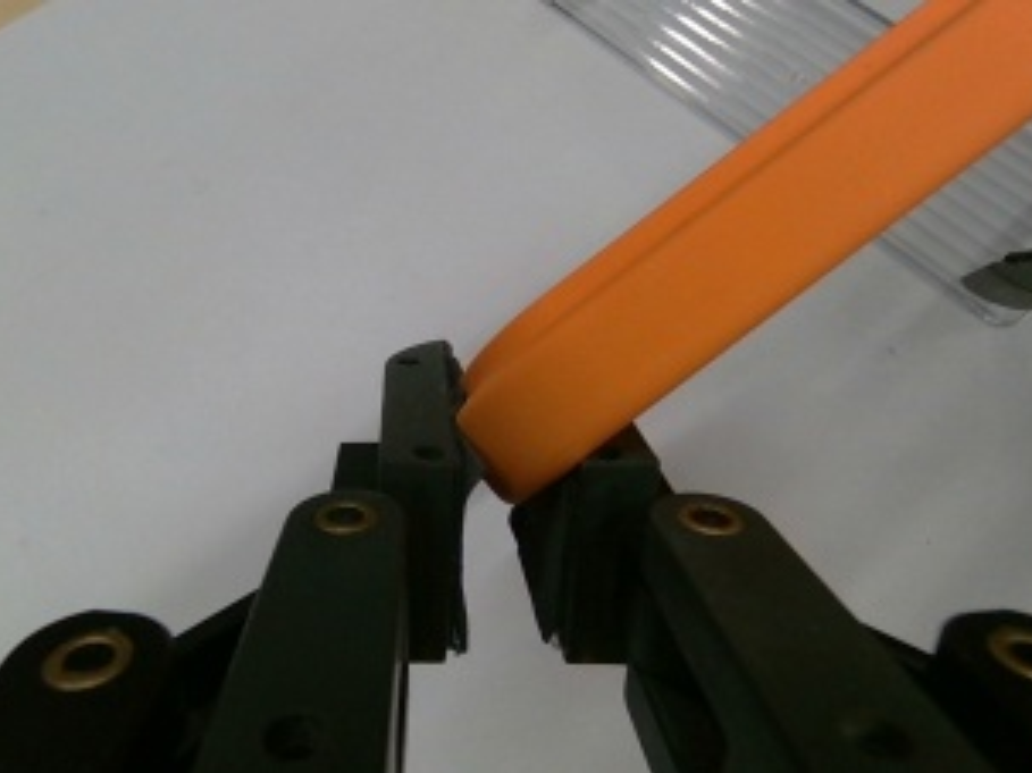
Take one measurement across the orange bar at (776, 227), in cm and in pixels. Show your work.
Real size ≈ 1.7 cm
Opposite edges: (725, 159), (813, 276)
Apparent size = sqrt((813 - 725)^2 + (276 - 159)^2) = 146 px
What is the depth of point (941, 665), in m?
0.062
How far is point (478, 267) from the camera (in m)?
0.285
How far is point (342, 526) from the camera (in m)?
0.076
